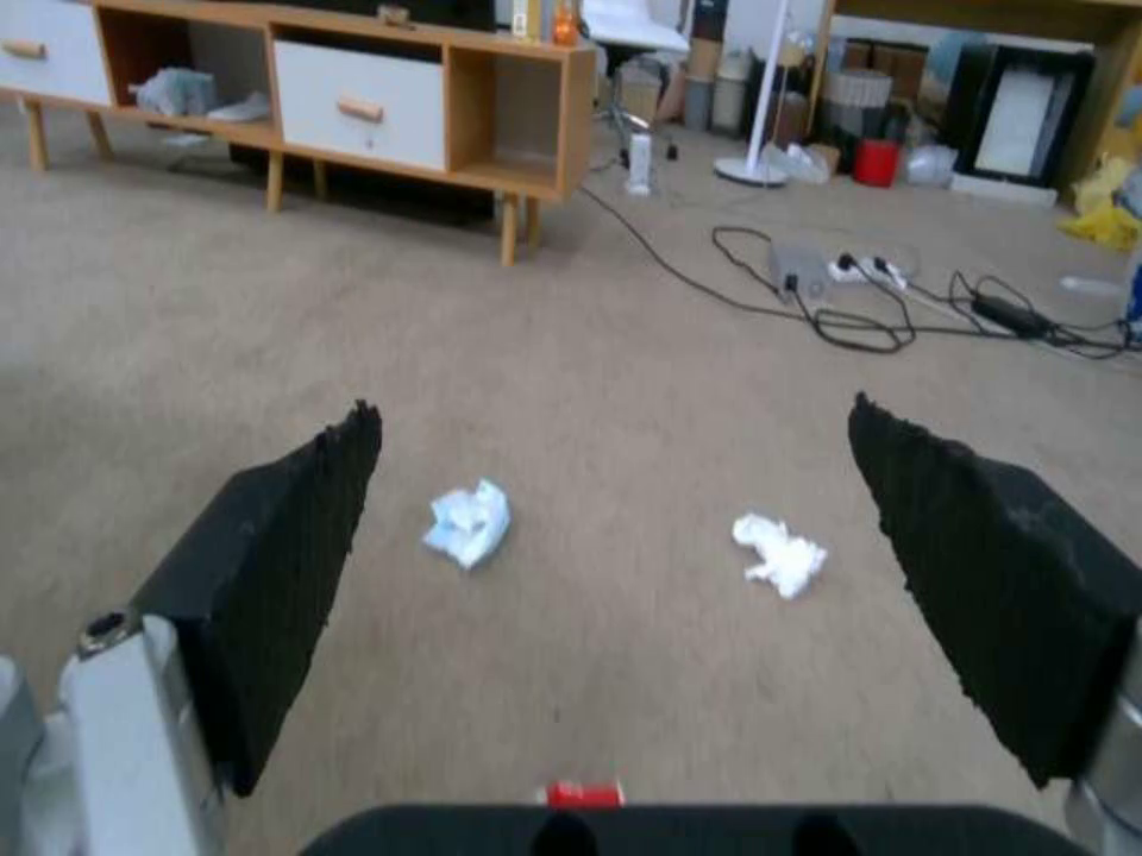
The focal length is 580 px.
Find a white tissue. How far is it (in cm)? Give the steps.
Position in the image: (791, 560)
Endpoints: (759, 579), (787, 528)
Size in the image = √((787 - 759)² + (579 - 528)²) = 58 px
Physical size ≈ 7.5 cm
Depth = focal length · physical size / size in the image = 580 · 7.5 / 58 = 75.0 cm
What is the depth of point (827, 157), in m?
2.75
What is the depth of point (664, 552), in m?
0.73
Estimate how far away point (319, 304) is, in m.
1.19
